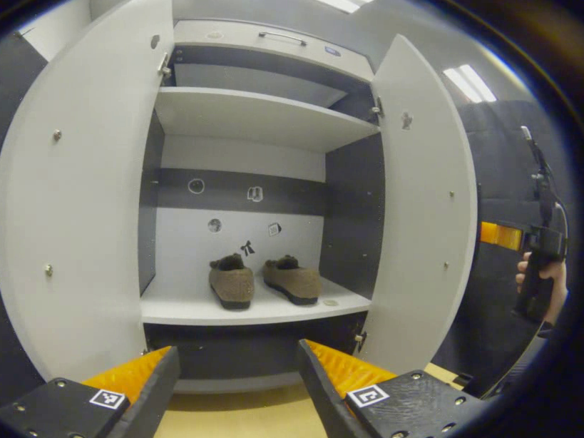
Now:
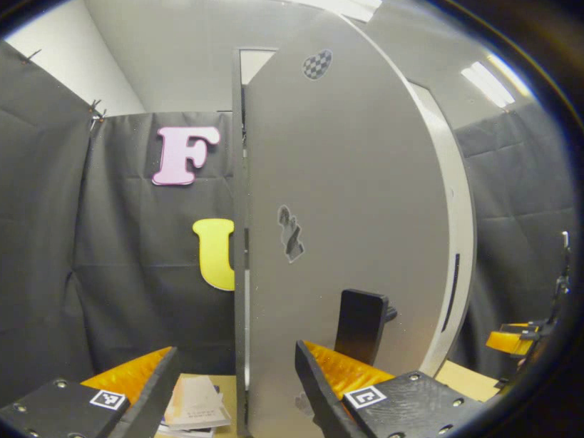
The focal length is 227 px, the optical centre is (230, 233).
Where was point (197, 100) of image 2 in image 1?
hidden
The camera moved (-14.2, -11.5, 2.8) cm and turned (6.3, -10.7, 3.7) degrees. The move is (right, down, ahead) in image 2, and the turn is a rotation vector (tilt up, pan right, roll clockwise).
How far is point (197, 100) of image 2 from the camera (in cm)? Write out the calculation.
Match in image 1: hidden, so can't triangulate
Depth by eye ≈ 215.9 cm
